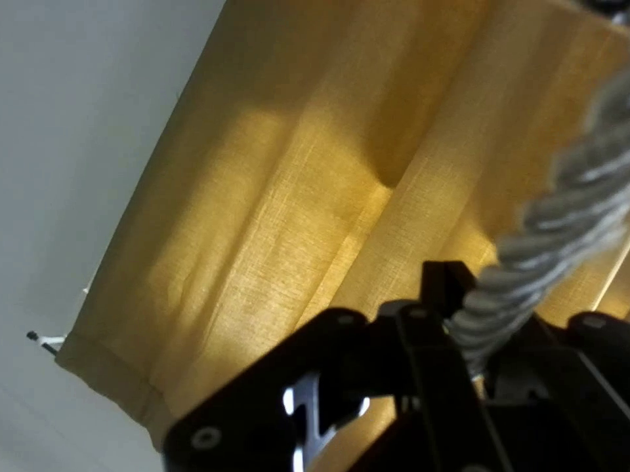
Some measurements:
Please identify which of the point at (58, 221) and the point at (196, 304) is nearest the camera.
=> The point at (196, 304).
What's the z-distance of the point at (388, 69) from the camera? No need to be exact.
=> 87 cm.
the point at (556, 397) vs the point at (96, 354), which is further away
=> The point at (96, 354).
Checking: how far is the point at (315, 340) from my camera right now? No need to be exact.
=> 11 cm.
